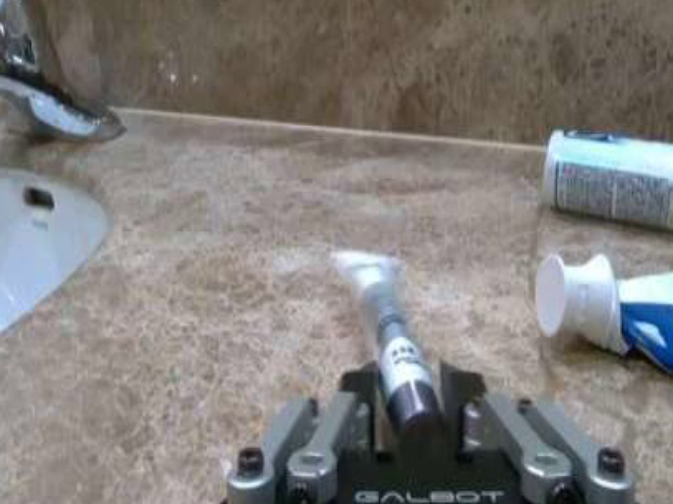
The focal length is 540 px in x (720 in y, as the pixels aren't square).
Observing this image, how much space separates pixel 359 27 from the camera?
46.4 cm

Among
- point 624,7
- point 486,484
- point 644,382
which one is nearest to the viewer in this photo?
point 486,484

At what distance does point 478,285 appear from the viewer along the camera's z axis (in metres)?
0.291

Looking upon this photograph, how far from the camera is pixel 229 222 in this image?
38.2cm

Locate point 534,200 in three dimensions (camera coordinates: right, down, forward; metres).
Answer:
(0.136, -0.026, 0.357)

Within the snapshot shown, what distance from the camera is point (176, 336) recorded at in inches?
11.34

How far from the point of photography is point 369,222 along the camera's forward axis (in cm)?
35.9

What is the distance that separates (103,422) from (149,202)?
20.1cm

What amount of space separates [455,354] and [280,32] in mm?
333

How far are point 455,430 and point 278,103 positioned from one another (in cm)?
39.1

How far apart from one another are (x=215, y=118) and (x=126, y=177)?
12.3 cm

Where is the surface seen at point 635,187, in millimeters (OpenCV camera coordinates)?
(177, -28, 302)

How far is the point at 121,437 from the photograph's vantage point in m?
0.237

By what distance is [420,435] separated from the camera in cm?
18.5

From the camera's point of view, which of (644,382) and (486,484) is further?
(644,382)

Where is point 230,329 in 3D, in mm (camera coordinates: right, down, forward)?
(-54, 30, 286)

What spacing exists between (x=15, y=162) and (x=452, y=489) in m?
0.571

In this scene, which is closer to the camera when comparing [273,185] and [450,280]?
[450,280]

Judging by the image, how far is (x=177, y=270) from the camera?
0.338 m

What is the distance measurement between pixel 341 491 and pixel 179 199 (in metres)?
0.322

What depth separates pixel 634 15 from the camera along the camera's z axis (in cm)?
36.2

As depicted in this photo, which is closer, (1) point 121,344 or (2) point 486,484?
(2) point 486,484

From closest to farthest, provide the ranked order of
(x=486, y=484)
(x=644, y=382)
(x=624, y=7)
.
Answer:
(x=486, y=484)
(x=644, y=382)
(x=624, y=7)
